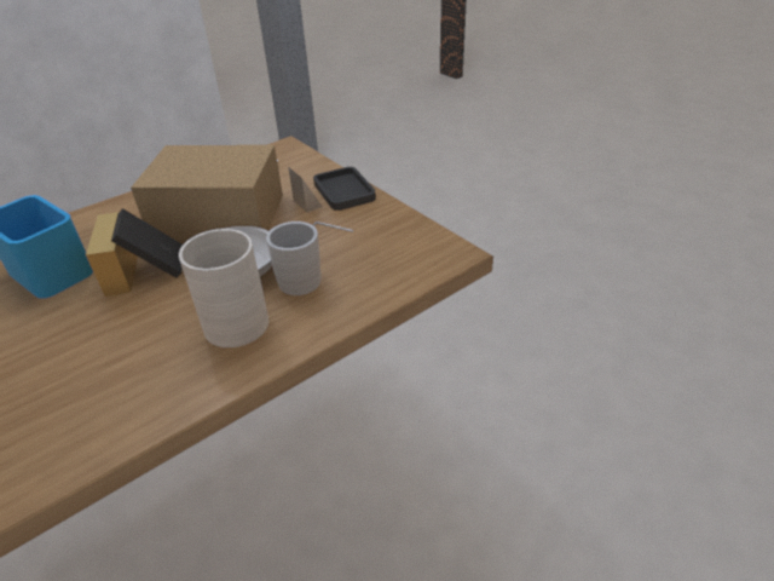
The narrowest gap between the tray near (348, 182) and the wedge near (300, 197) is 1.0 centimetres.
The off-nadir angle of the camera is 51 degrees.
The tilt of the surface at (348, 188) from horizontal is 0 degrees.
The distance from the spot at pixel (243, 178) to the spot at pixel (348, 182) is 20.7 centimetres.
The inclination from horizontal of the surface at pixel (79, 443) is 0 degrees.
